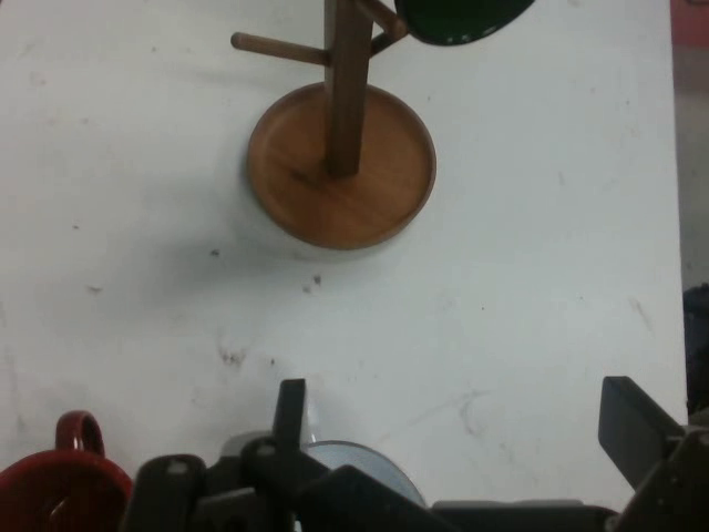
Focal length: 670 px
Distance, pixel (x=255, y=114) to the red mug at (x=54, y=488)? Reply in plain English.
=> approx 31.8 centimeters
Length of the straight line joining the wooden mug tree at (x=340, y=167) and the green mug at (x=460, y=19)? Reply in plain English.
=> About 18.4 centimeters apart.
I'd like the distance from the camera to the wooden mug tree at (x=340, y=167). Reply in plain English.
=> Somewhere near 51.8 centimeters.
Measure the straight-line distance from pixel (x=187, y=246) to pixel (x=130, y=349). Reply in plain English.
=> Best guess: 8.8 centimeters.
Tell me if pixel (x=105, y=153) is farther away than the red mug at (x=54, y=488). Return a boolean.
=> True
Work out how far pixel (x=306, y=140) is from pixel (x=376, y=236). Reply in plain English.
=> Roughly 10.2 centimeters in a straight line.
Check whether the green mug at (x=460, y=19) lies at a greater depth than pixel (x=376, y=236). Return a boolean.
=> False
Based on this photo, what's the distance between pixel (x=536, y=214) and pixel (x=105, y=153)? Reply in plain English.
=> roughly 34.9 centimeters
